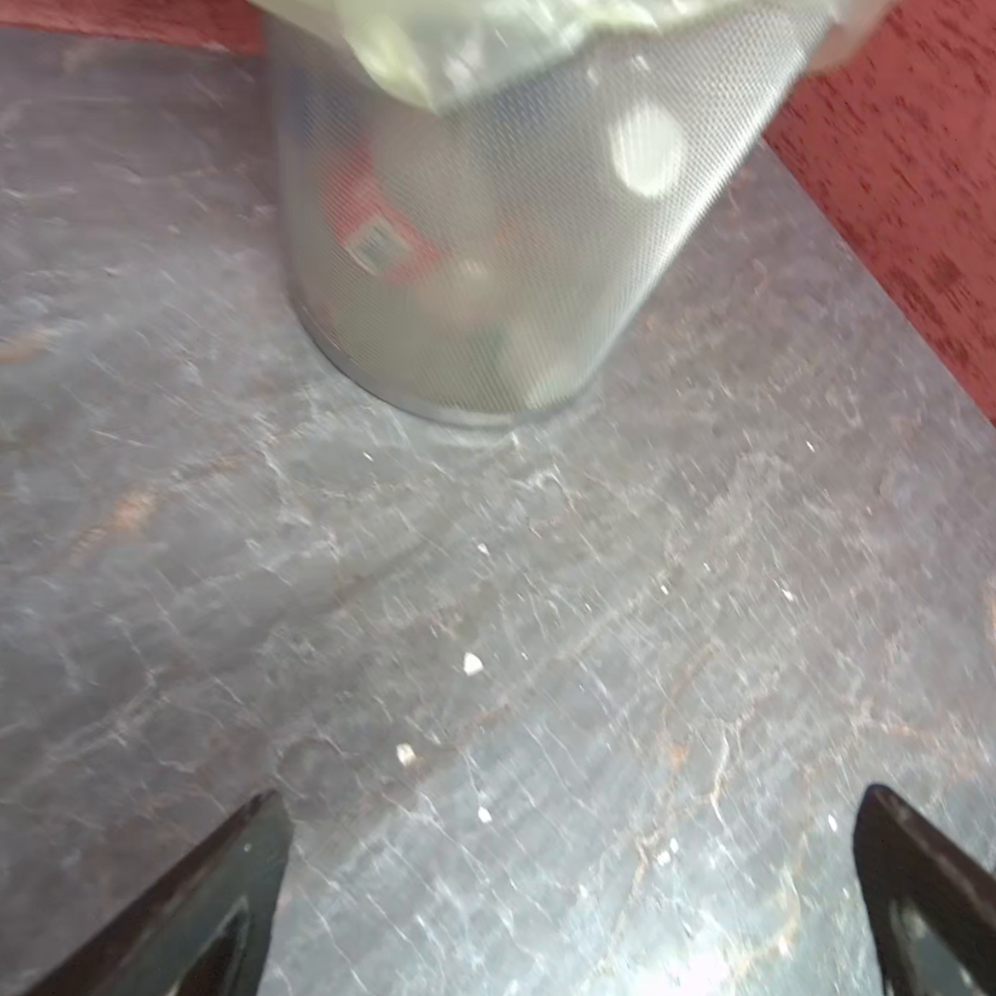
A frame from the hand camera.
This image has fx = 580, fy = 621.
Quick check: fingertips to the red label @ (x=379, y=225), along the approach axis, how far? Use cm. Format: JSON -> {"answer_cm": 22.2}
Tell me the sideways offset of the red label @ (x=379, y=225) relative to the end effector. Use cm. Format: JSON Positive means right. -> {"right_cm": -8.2}
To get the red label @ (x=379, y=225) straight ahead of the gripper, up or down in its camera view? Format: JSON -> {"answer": "up"}
